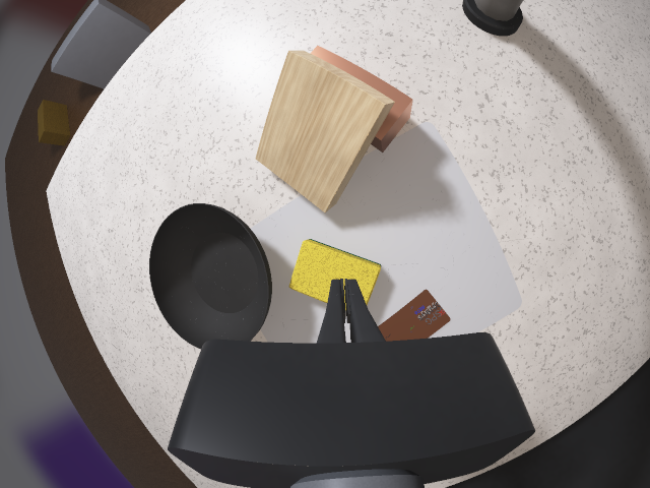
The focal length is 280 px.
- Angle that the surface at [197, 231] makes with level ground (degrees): 38
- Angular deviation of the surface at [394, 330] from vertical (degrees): 90
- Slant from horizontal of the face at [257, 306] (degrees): 39
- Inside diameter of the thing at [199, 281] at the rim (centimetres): 19.4
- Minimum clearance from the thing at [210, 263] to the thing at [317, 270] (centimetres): 2.1
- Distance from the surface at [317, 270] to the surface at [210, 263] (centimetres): 16.7
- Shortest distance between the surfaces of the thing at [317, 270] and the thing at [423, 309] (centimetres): 2.9
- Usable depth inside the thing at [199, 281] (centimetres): 5.3
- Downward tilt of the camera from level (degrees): 76
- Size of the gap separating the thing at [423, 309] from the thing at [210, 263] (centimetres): 13.4
